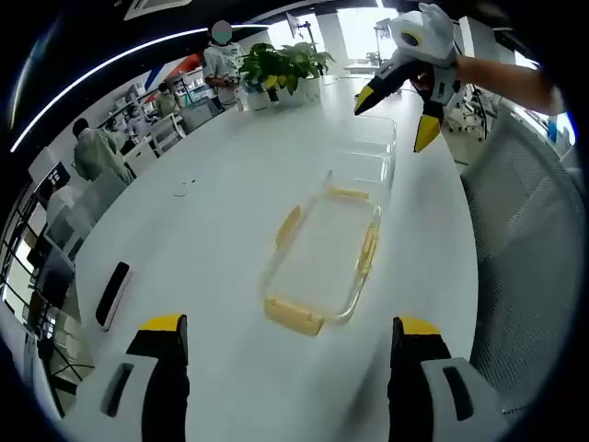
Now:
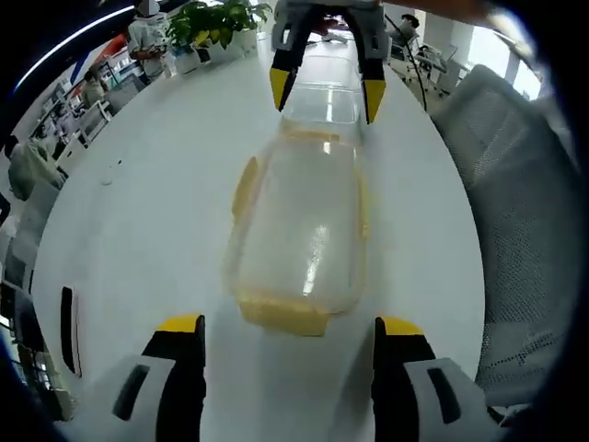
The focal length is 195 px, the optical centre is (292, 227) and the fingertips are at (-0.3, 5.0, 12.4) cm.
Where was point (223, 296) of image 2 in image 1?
[255, 300]
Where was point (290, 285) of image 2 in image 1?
[304, 298]
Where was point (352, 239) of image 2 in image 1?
[355, 275]
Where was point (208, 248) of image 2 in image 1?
[253, 264]
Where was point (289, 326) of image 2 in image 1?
[294, 325]
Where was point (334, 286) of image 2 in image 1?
[333, 304]
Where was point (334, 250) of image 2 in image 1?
[340, 280]
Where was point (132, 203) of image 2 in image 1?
[199, 216]
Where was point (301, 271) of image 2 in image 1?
[313, 290]
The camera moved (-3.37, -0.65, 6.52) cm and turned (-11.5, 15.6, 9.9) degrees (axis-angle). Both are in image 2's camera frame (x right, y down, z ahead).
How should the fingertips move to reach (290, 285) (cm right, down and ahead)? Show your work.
Same point in image 1: (304, 298)
Lens distortion: small
Corrected for the turn = (304, 298) rotated by (11.5, -15.6, -9.9) degrees = (260, 258)
Parallax in x = 260 - 290 = -30 px
Pixels from centre = 260 - 292 = -32 px
Depth = (focal length * move right - pixels from centre * move ahead) / parallax = (195 * (-3.37) - (-32) * 6.52) / (-30) = (-657.15 - (-208.64)) / (-30) = -448.51 / (-30) = 15.0 cm
Right of the camera ≈ -0.1 cm
Down from the camera ≈ 4.6 cm
Offset = (right, down, depth) - fingertips = (-0.1, 4.6, 15.0) - (-0.3, 5.0, 12.4) = (0.2, -0.4, 2.6) cm
Would closing now pinch that exact spot? no
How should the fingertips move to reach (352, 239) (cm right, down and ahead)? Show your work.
Same point in image 1: (355, 275)
Lens distortion: small
Corrected for the turn = (355, 275) rotated by (11.5, -15.6, -9.9) degrees = (303, 227)
Parallax in x = 303 - 352 = -49 px
Pixels from centre = 303 - 292 = 11 px
Depth = (focal length * move right - pixels from centre * move ahead) / parallax = (195 * (-3.37) - 11 * 6.52) / (-49) = (-657.15 - 71.72) / (-49) = -728.87 / (-49) = 14.9 cm
Right of the camera ≈ 4.8 cm
Down from the camera ≈ 1.0 cm
Offset = (right, down, depth) - fingertips = (4.8, 1.0, 14.9) - (-0.3, 5.0, 12.4) = (5.1, -4.0, 2.5) cm
Would closing now pinch that exact spot? no
